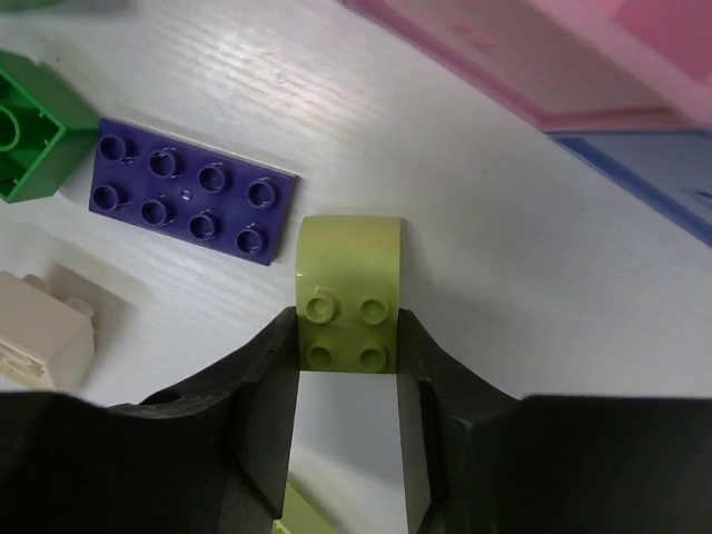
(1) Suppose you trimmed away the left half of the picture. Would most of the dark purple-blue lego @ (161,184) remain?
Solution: no
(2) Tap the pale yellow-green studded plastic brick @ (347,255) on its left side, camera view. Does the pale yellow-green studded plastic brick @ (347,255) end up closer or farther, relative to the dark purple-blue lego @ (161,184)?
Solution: farther
